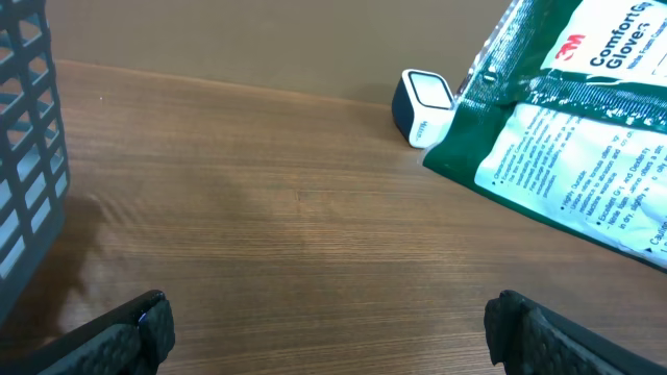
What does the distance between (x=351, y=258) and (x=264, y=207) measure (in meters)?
0.108

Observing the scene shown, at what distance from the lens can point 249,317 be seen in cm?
26.3

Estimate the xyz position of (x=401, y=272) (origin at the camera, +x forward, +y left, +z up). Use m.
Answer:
(0.337, -0.067, -0.084)

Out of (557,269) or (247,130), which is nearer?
(557,269)

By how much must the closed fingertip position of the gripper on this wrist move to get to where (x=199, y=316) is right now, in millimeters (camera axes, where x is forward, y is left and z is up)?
(160, 101, -63)

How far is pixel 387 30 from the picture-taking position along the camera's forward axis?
577 mm

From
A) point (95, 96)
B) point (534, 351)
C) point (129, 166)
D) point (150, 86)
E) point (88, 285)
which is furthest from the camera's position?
point (150, 86)

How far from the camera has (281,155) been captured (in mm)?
448

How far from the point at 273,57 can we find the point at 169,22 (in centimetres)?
16.3

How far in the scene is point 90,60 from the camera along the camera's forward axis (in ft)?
1.710

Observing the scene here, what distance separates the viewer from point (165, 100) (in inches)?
19.21

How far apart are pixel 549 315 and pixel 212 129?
449mm

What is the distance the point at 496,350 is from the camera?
95mm

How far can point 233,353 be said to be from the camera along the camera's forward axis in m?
0.240

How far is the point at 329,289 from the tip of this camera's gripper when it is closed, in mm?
214

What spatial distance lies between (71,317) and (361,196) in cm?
29.6

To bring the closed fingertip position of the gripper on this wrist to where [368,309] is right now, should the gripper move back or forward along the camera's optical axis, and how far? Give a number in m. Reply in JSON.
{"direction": "forward", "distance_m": 0.199}

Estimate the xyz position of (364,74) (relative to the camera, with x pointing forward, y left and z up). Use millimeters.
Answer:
(619, -55, 209)

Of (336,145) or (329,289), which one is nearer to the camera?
(329,289)

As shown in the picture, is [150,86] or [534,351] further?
[150,86]

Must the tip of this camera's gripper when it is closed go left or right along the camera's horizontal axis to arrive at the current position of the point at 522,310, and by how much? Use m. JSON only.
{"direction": "right", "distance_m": 0.048}

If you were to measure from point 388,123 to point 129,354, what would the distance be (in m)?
0.561

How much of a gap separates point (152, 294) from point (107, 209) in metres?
0.277

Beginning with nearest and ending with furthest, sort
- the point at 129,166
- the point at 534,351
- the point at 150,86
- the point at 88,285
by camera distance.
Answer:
the point at 534,351 < the point at 88,285 < the point at 129,166 < the point at 150,86

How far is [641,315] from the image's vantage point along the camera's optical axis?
0.368 meters

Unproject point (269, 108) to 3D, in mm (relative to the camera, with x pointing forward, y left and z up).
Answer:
(539, 103, 127)

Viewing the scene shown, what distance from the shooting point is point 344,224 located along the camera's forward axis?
0.372 metres
